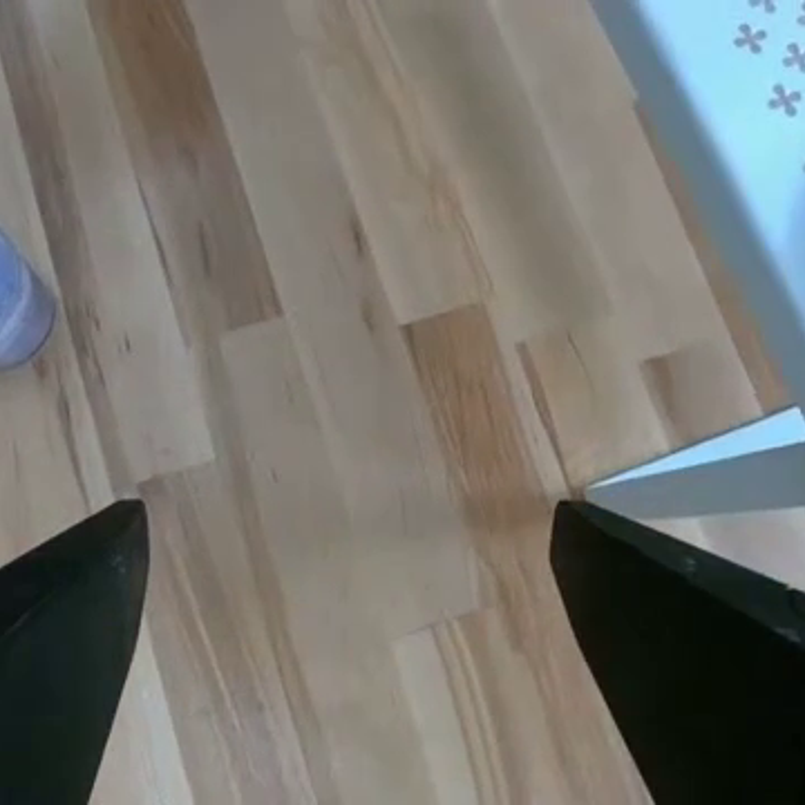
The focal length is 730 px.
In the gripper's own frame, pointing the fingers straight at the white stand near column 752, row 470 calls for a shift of 4 inches right and 1 inch down.
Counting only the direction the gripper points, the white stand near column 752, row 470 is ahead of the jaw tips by 3 inches.
